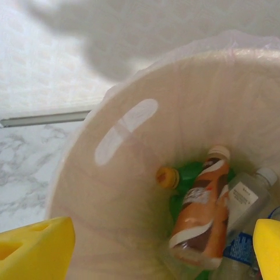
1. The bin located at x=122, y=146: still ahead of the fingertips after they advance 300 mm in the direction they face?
no
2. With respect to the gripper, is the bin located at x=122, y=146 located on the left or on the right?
Left, I think.
